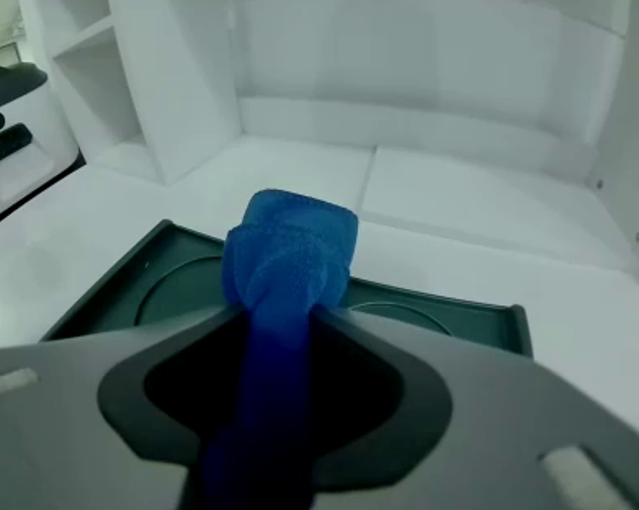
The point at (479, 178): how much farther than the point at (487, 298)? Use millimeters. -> 111 millimetres
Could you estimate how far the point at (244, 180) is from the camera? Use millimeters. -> 346 millimetres
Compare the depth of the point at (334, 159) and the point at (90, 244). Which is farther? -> The point at (334, 159)
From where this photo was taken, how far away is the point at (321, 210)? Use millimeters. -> 132 millimetres
